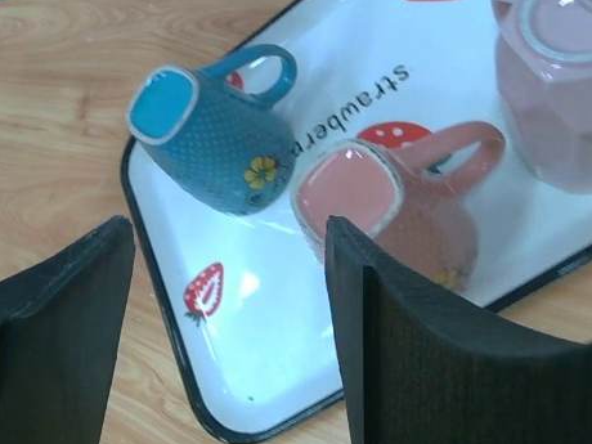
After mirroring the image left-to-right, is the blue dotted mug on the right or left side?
right
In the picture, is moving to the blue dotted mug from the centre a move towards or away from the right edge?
away from
